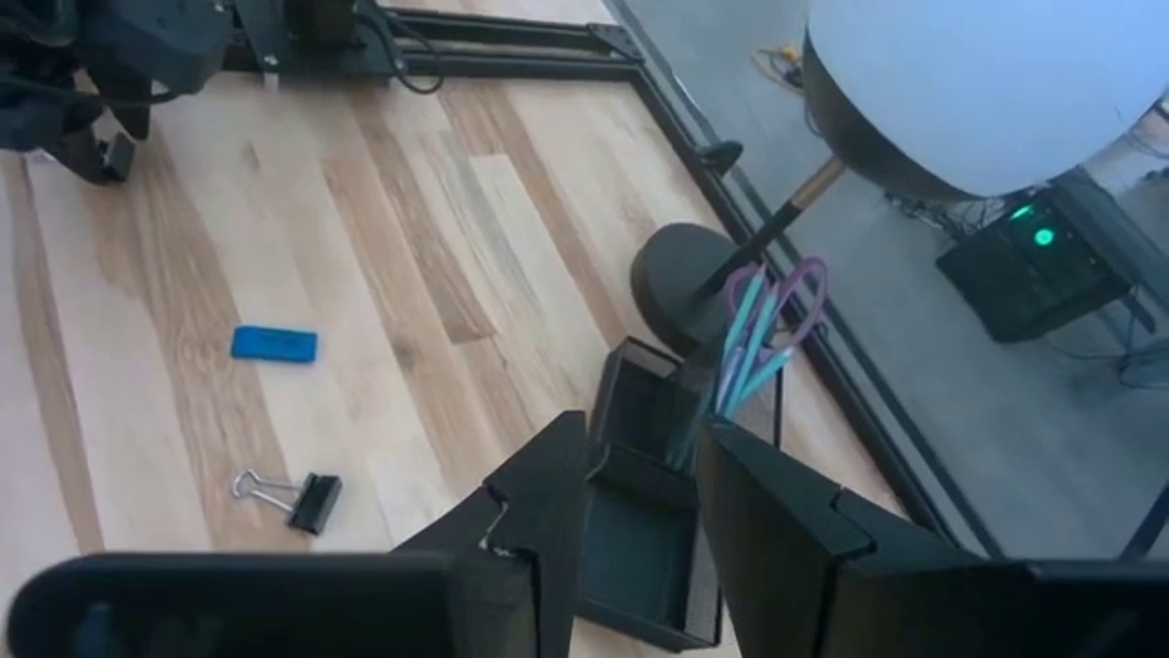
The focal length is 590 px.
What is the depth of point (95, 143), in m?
0.37
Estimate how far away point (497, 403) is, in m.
0.44
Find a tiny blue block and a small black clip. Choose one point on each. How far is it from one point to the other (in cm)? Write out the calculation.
Tiny blue block: at (265, 344), depth: about 38.3 cm
Small black clip: at (318, 494), depth: about 35.2 cm
Gap in the image plane: about 10.2 cm
Depth gap = 38.3 - 35.2 = 3.1 cm
Straight-line distance = sqrt(gap in the image plane^2 + depth gap^2) = sqrt(10.2^2 + 3.1^2) = 10.7 cm
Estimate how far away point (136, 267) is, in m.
0.38
